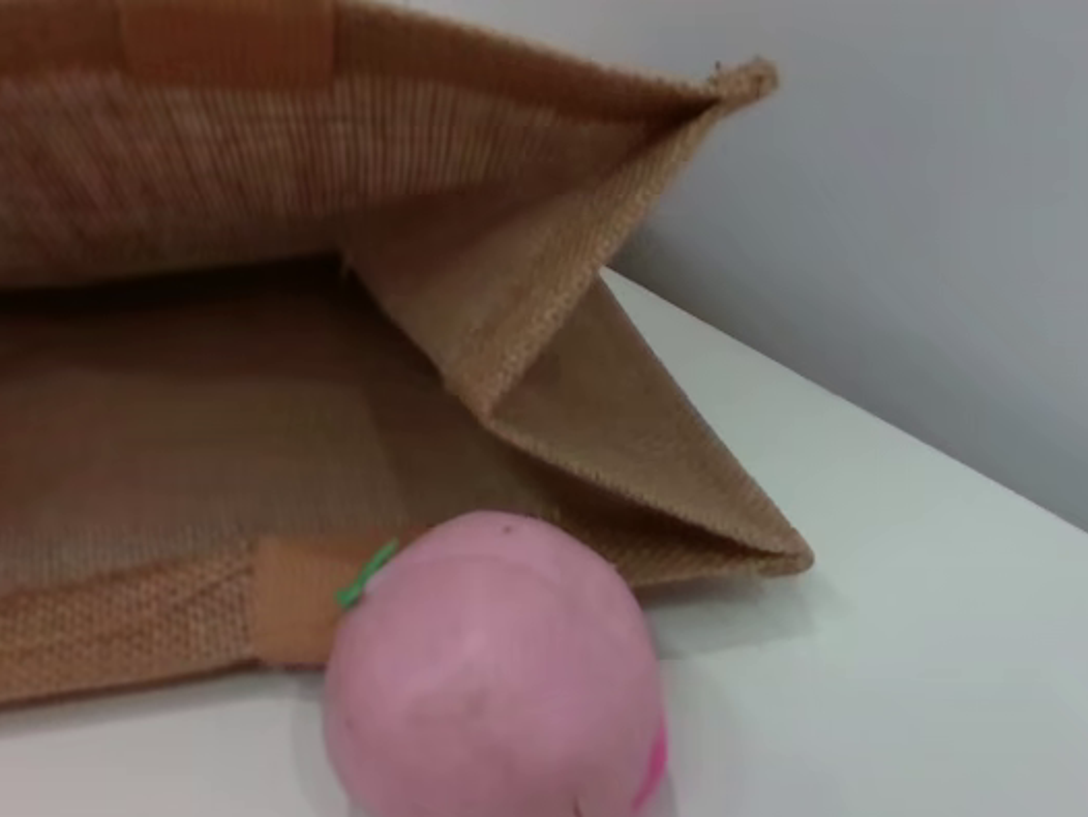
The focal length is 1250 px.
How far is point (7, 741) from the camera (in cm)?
24.8
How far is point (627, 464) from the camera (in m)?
0.286
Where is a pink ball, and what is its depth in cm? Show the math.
Pixel: (497, 693)
Edge pixels: (325, 687), (662, 687)
Size in pixels = 662 − 325 = 337 px
True size ≈ 6.1 cm
Depth = focal length × true size ÷ size in pixels = 1250 × 6.1 ÷ 337 = 22.6 cm
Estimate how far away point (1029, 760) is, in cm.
25.4
